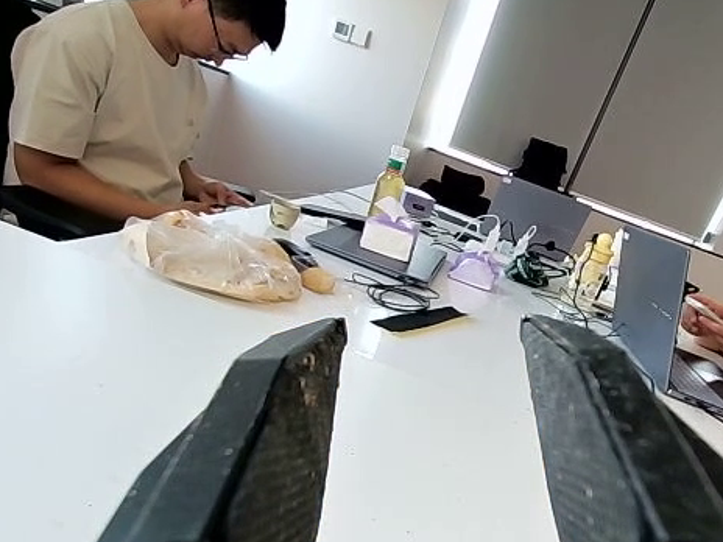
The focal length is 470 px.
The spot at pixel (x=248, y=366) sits 7.3 cm from the camera.
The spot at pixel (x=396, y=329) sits 60.8 cm from the camera.
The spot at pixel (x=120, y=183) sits 107.5 cm from the camera.
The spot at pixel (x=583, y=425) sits 6.2 cm from the camera.
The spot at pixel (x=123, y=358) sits 39.3 cm from the camera.
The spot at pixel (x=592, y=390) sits 6.1 cm from the camera.
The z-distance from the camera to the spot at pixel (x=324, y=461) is 8.2 cm.
